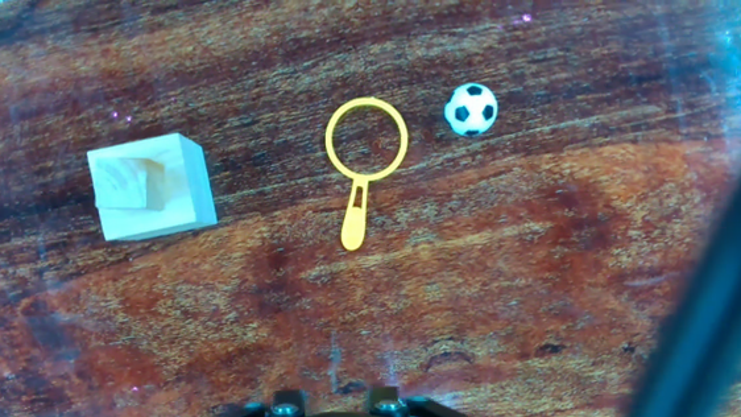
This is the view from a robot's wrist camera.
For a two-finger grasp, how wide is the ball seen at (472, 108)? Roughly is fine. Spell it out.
Thirty-two millimetres.
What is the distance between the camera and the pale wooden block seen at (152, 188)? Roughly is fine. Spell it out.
Three hundred fifty-one millimetres.
